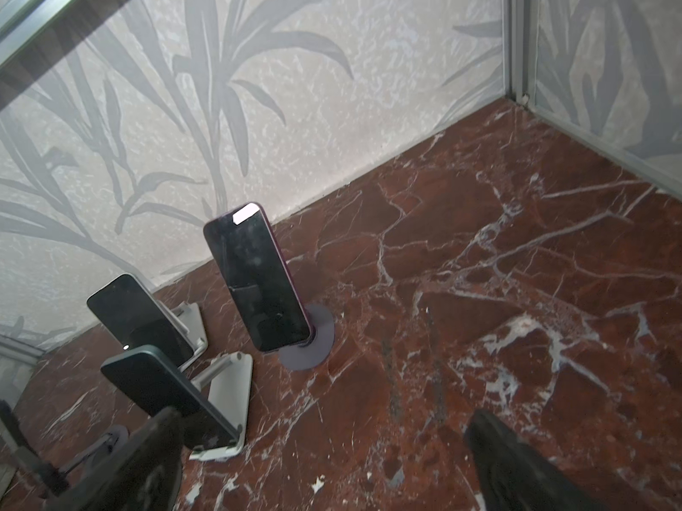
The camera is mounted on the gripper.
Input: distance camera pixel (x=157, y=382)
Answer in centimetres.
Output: 26.0 centimetres.
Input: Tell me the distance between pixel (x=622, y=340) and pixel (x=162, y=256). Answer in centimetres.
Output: 70.5 centimetres.
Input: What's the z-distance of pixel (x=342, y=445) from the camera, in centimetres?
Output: 28.1 centimetres.
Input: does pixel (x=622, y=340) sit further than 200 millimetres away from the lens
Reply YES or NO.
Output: YES.
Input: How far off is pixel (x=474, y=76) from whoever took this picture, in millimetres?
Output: 498 millimetres.
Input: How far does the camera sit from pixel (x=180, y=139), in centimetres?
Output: 45.9 centimetres.
